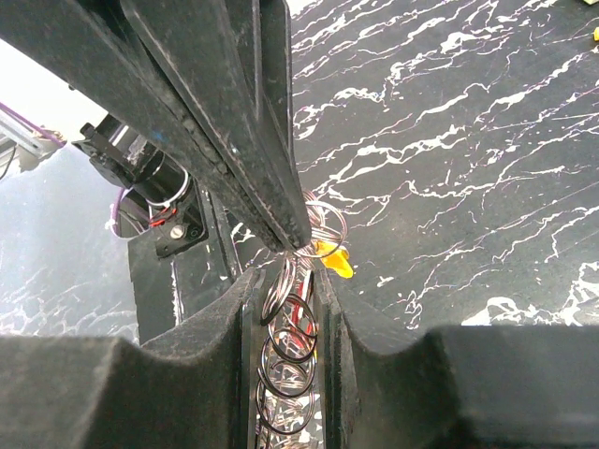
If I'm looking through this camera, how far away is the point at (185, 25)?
Approximately 68 millimetres
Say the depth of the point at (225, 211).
Approximately 453 millimetres
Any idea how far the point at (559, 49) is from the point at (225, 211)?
Approximately 421 millimetres
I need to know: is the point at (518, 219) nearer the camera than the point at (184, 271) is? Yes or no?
Yes
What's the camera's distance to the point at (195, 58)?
Approximately 71 millimetres
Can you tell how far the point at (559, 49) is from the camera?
Approximately 402 millimetres
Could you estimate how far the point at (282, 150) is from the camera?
Approximately 104 millimetres
